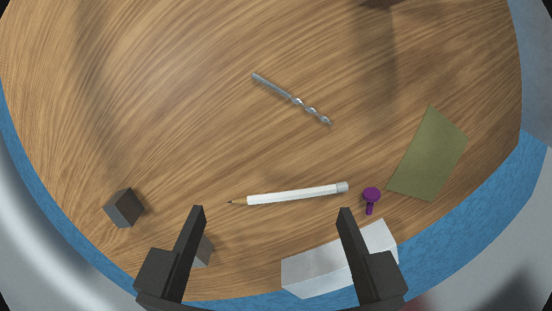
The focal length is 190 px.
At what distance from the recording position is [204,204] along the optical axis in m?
0.193

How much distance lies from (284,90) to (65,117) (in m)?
0.292

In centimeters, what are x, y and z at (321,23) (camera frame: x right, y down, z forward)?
(3.4, -9.8, 11.6)

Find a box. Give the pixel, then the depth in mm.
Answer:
[331,263], 194 mm

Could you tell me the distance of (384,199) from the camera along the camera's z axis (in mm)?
191

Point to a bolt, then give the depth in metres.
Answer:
(371,196), 0.169 metres

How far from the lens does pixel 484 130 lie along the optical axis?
0.147m

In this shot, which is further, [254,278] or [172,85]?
[254,278]

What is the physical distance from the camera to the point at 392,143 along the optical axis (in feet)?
0.524

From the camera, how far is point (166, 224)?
0.212 meters

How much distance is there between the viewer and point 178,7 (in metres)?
0.106

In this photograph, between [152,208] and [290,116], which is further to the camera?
[152,208]

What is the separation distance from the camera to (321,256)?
210mm

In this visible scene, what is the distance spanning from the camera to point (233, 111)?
0.486ft

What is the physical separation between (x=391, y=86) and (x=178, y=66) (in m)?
0.177

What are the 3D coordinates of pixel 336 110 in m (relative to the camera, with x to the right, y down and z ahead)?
(0.049, -0.037, 0.147)

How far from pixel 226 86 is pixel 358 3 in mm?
123

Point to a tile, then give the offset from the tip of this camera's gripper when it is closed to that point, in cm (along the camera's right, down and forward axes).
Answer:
(429, 157), offset (17.2, -3.8, 4.3)

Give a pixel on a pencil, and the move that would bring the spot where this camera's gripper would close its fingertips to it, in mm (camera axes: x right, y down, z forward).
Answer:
[292, 194], offset (19, -4, 54)

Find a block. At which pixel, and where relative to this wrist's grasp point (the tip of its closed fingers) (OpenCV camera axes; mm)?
[123, 208], offset (-173, 21, 46)

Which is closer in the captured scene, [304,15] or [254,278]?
[304,15]

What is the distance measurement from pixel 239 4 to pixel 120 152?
7.51 inches
